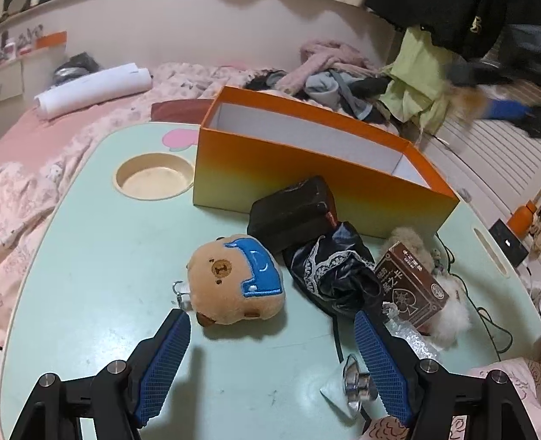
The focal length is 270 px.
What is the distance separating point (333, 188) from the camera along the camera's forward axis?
7.77 inches

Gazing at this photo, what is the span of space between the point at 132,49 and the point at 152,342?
4.888 ft

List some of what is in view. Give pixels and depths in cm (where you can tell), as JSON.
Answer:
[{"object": "bear plush", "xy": [236, 280], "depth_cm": 13.4}, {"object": "black pouch", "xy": [294, 211], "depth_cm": 16.5}, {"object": "brown card box", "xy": [412, 287], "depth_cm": 15.8}, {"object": "dark lace-trimmed cloth", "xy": [337, 272]}, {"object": "orange box", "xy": [272, 157], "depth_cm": 18.1}, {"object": "green table", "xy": [108, 275], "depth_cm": 14.6}]

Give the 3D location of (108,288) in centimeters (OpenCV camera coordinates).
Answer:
(-10.1, 4.1, 14.0)

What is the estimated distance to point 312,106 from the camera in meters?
0.28

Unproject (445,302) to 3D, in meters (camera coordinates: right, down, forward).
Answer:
(0.118, 0.053, 0.145)

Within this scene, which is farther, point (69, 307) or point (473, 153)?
point (473, 153)

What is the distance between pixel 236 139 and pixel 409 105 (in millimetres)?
1152

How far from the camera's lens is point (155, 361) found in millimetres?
71

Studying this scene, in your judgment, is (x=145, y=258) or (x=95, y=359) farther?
(x=145, y=258)

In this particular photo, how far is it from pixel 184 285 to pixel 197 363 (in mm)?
45

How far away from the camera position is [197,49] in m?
1.12

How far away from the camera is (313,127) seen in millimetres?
285

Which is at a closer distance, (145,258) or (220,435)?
(220,435)

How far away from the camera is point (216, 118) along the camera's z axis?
0.789 ft

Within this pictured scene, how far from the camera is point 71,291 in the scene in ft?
0.42

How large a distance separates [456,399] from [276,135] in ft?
0.90

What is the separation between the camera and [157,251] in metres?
0.17
